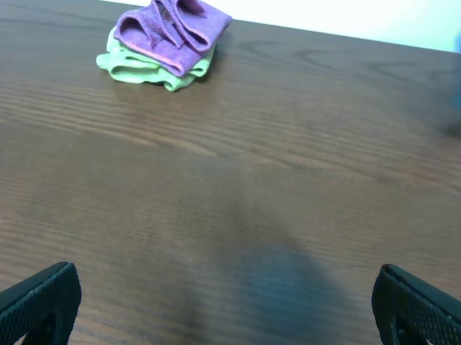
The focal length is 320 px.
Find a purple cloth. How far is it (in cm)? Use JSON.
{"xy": [172, 30], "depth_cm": 36.3}
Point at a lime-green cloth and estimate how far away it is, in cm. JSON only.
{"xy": [133, 68], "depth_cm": 37.8}
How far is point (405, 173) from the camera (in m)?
0.328
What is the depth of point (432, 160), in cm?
34.7
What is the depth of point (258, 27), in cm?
54.7
